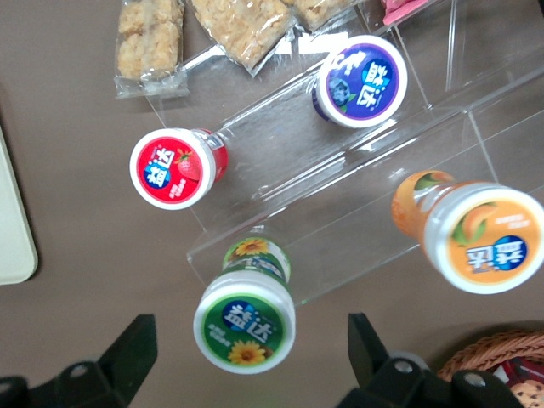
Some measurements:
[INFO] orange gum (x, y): (479, 234)
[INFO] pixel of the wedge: Not in this picture.
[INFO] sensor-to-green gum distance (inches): 6.7
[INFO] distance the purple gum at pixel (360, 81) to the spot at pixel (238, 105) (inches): 7.8
